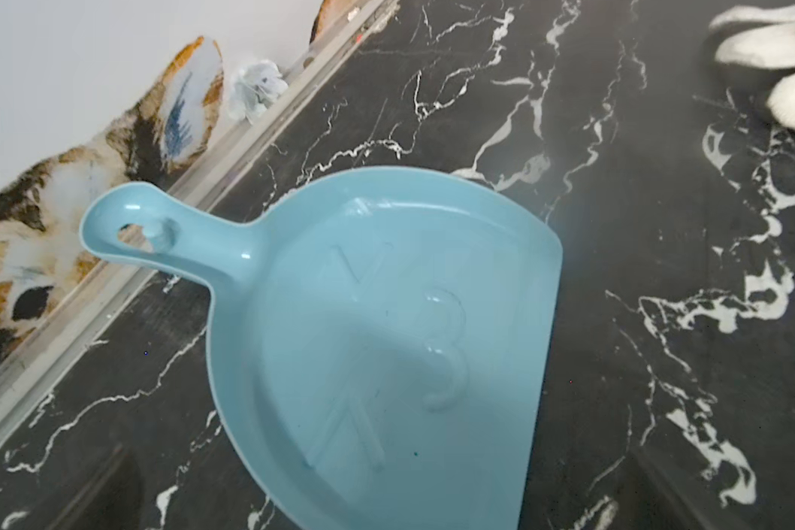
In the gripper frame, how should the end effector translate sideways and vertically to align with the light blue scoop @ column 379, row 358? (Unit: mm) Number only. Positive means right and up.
[-3, -61]

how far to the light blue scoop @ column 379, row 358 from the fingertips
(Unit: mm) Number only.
111

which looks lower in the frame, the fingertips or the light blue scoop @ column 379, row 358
the fingertips

